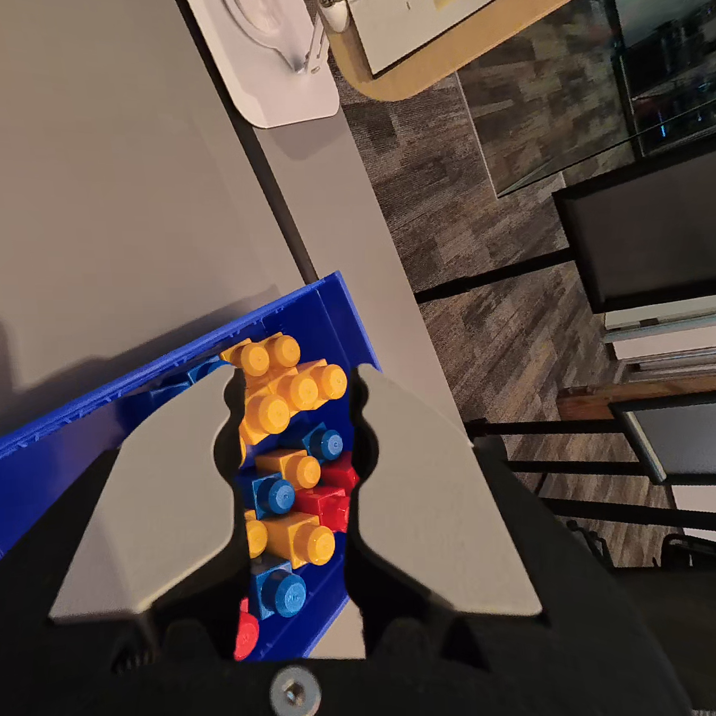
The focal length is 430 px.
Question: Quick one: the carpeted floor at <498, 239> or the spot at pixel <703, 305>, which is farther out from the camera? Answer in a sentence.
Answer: Of the spot at pixel <703, 305> and the carpeted floor at <498, 239>, the more distant from the viewpoint is the spot at pixel <703, 305>.

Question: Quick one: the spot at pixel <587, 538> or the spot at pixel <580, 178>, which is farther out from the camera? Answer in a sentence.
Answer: Of the spot at pixel <580, 178> and the spot at pixel <587, 538>, the more distant from the viewpoint is the spot at pixel <580, 178>.

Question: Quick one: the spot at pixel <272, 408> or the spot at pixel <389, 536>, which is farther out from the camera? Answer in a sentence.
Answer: Of the spot at pixel <389, 536> and the spot at pixel <272, 408>, the more distant from the viewpoint is the spot at pixel <272, 408>.

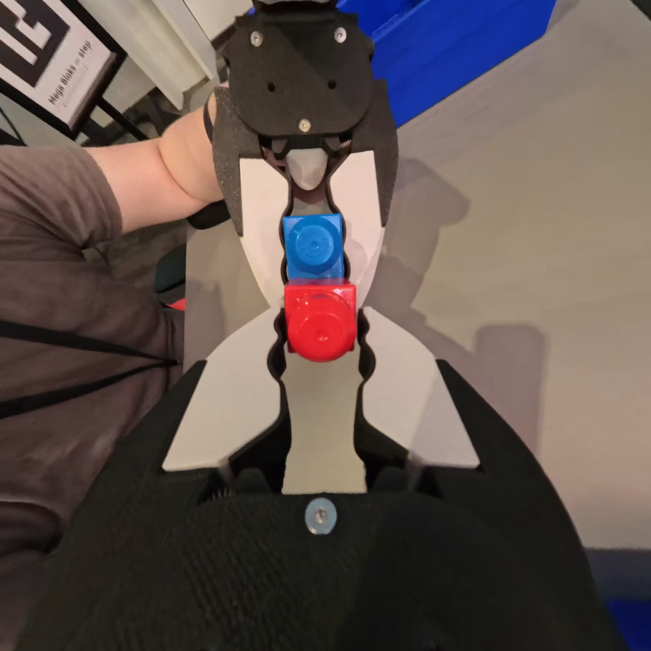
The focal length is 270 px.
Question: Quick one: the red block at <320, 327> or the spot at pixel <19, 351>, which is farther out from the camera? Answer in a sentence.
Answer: Of the spot at pixel <19, 351> and the red block at <320, 327>, the more distant from the viewpoint is the spot at pixel <19, 351>.

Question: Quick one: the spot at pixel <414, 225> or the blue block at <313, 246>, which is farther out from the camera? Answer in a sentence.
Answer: Of the blue block at <313, 246> and the spot at pixel <414, 225>, the more distant from the viewpoint is the spot at pixel <414, 225>.

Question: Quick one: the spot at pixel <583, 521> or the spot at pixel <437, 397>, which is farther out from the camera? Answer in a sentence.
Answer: Of the spot at pixel <437, 397> and the spot at pixel <583, 521>, the more distant from the viewpoint is the spot at pixel <583, 521>.

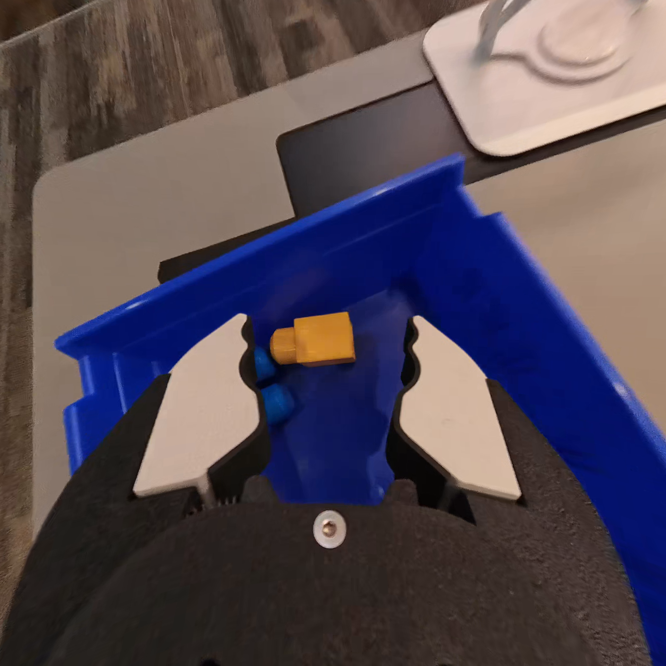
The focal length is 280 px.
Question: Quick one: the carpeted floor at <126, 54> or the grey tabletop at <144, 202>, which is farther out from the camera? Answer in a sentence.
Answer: Of the grey tabletop at <144, 202> and the carpeted floor at <126, 54>, the more distant from the viewpoint is the carpeted floor.

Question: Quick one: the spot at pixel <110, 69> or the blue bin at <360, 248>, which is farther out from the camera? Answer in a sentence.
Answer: Of the blue bin at <360, 248> and the spot at pixel <110, 69>, the more distant from the viewpoint is the spot at pixel <110, 69>.

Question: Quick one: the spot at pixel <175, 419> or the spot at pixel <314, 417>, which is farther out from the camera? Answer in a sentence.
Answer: Of the spot at pixel <314, 417> and the spot at pixel <175, 419>, the more distant from the viewpoint is the spot at pixel <314, 417>.

